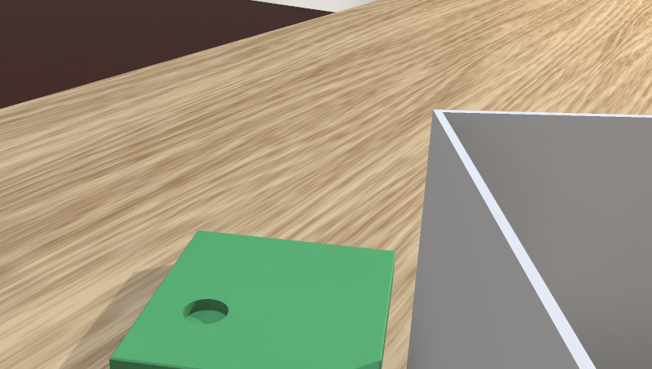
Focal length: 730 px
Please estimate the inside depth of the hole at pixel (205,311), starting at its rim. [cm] approx. 0.4 centimetres
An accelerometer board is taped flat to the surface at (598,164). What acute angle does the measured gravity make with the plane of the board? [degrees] approx. 0°
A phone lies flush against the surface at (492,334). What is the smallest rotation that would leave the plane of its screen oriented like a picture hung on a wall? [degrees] approx. 0°
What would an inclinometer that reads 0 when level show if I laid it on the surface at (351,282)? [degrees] approx. 0°
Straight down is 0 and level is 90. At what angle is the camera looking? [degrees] approx. 67°
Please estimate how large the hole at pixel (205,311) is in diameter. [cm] approx. 1.5 centimetres
